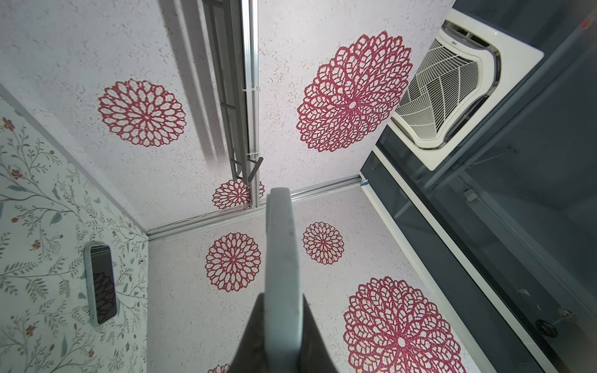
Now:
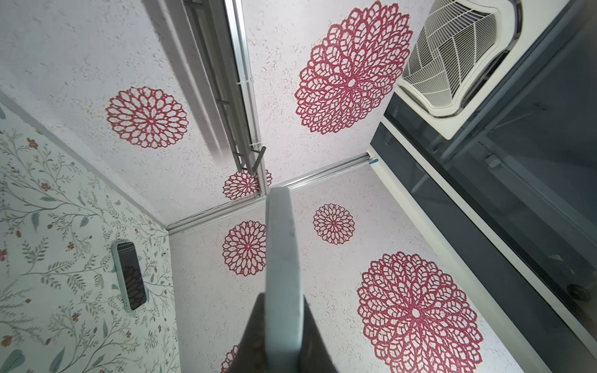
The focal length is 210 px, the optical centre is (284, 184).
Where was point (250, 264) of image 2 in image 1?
[234, 279]
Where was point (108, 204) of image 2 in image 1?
[87, 201]
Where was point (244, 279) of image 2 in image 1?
[226, 295]
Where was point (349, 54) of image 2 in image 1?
[353, 77]
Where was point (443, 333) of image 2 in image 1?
[428, 365]
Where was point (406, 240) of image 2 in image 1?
[393, 265]
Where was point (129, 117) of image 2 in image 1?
[123, 111]
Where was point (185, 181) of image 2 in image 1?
[173, 184]
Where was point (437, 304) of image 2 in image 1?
[423, 334]
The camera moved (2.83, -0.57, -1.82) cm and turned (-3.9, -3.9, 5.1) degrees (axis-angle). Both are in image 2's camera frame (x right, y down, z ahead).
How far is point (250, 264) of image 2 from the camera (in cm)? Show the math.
In image 1: (234, 279)
Lens distortion: small, but non-square pixels can throw off triangulation
Depth by eye ≈ 80.2 cm
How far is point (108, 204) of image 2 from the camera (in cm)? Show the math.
In image 1: (87, 201)
Lens distortion: small
With the camera's turn undone = (87, 201) rotated by (3.9, 3.9, -5.1) degrees = (115, 202)
Disparity in x = 115 - 108 = 7 px, too small to triangulate
Depth by eye ≈ 51.2 cm
